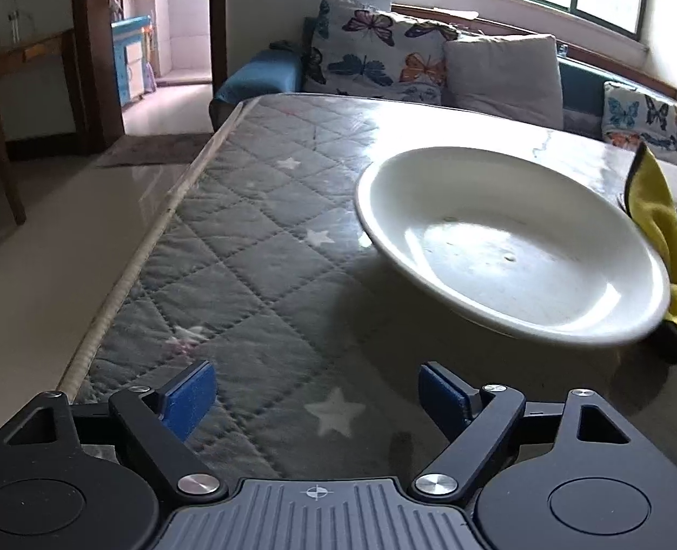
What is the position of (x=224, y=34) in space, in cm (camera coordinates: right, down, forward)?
(-53.1, -114.8, 162.5)

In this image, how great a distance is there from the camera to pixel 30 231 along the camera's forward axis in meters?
1.338

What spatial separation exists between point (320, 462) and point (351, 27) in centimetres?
166.8

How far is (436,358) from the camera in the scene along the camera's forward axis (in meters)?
0.203

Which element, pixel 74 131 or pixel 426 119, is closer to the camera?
pixel 426 119

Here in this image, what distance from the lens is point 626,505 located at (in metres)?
0.047

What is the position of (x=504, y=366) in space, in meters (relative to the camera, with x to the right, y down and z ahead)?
(0.089, 0.049, 0.199)

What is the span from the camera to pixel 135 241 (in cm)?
132.9

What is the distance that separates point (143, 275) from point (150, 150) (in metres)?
2.034

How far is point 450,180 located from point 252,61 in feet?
4.303

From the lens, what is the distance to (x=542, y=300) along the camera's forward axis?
9.29 inches

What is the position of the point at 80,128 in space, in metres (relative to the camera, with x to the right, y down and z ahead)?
(-1.422, -0.815, 1.807)

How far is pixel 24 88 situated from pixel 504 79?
2546 millimetres

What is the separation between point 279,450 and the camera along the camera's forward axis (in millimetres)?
157

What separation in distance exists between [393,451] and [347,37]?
164.8 centimetres

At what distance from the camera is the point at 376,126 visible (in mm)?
471

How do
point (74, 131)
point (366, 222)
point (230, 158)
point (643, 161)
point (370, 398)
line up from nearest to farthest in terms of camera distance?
point (370, 398) → point (366, 222) → point (643, 161) → point (230, 158) → point (74, 131)

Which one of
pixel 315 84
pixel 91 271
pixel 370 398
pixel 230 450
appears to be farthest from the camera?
pixel 315 84

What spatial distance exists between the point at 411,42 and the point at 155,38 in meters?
2.717

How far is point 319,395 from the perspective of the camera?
18.1 centimetres

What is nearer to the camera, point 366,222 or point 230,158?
point 366,222

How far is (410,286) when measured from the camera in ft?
0.801

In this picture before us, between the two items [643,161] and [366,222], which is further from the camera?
[643,161]
